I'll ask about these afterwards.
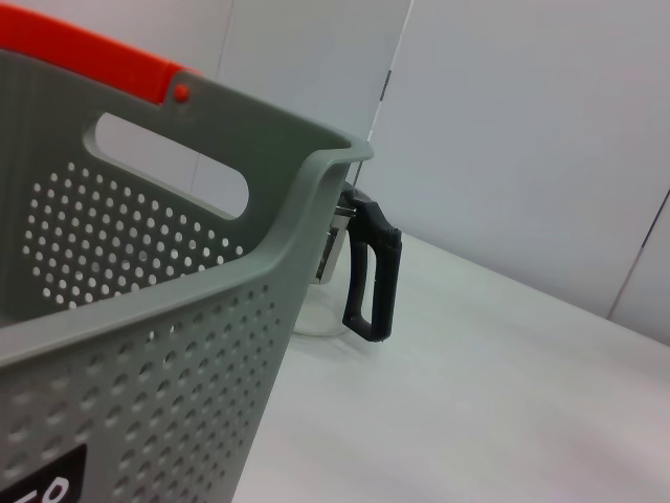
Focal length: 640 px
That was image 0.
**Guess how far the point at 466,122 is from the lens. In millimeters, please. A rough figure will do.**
846 mm

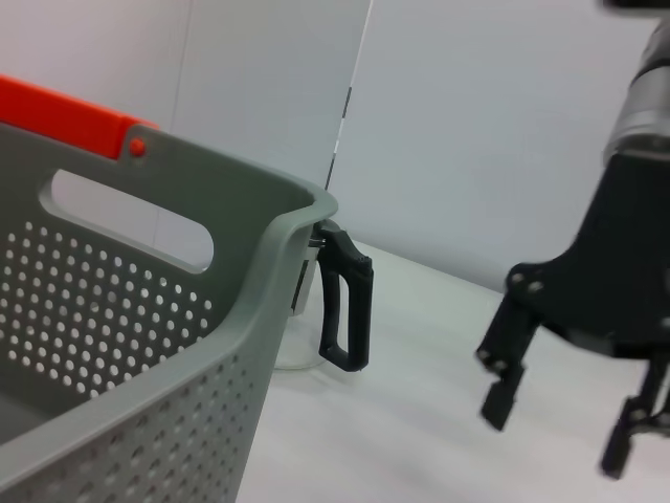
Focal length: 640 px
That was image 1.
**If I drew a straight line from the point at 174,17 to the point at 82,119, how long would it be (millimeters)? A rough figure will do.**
228 mm

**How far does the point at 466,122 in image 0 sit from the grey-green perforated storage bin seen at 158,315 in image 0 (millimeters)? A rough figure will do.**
744 mm

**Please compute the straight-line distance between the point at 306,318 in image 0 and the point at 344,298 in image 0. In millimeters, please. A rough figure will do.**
73 mm

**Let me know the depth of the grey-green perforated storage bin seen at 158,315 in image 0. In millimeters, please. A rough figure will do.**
164 mm

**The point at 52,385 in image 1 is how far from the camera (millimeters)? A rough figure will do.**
368 mm

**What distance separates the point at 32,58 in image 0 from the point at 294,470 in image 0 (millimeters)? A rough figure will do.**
271 mm

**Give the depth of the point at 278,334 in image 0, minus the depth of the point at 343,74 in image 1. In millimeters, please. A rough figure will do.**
-576 mm

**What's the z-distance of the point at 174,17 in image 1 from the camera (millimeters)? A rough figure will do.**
521 mm

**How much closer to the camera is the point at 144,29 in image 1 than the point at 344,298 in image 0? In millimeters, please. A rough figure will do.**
105 mm

